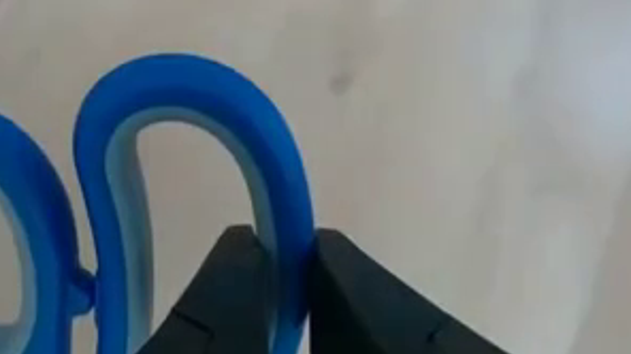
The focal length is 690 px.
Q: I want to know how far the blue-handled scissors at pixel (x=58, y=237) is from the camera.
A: 10.0cm
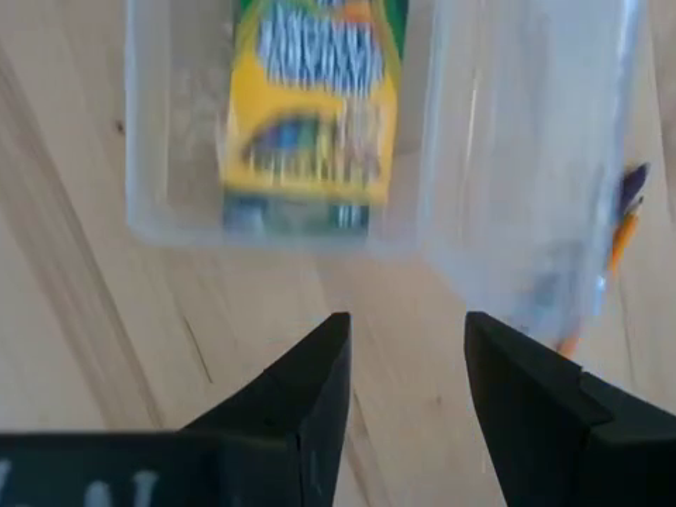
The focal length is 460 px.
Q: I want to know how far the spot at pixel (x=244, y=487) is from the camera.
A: 3.8cm
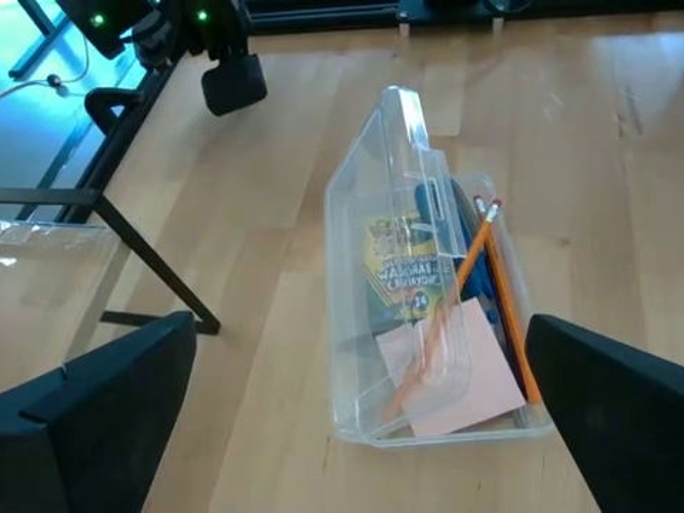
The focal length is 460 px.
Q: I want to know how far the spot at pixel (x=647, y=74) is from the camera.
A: 47.4cm
